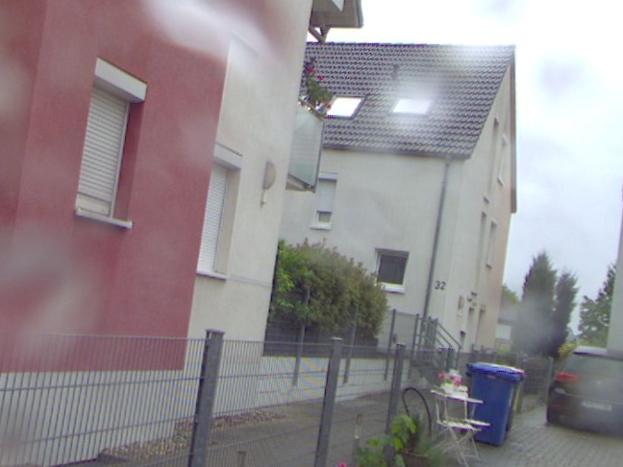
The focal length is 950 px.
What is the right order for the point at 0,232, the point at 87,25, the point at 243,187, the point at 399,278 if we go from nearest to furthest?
the point at 0,232 < the point at 87,25 < the point at 243,187 < the point at 399,278

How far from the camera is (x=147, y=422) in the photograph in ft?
30.1

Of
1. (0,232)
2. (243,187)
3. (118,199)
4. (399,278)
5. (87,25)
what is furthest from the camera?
(399,278)

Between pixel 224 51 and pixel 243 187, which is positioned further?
pixel 243 187

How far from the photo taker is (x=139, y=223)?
869cm

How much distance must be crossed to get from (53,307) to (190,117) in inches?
109

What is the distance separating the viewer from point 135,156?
8563mm

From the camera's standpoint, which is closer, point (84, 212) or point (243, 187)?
point (84, 212)

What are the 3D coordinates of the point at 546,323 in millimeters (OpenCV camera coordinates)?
(8389, 3168, 36246)

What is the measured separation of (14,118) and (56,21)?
79cm

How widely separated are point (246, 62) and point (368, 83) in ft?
60.6

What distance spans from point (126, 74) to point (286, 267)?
23.1ft

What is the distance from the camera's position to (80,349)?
7.91 m

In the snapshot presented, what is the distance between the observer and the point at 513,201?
1374 inches

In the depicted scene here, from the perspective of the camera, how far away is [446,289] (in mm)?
25579

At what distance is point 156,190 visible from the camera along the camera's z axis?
8929 millimetres

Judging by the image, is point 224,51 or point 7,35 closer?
point 7,35

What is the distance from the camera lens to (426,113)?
31.4m

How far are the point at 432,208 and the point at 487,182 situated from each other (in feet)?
16.0

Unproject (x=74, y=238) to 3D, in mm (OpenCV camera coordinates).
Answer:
(-1958, 37, 7642)

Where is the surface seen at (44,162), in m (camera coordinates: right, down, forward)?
(-2.07, -0.53, 7.17)

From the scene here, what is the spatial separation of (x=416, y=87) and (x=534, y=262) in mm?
10740

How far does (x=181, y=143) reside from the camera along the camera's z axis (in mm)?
9321
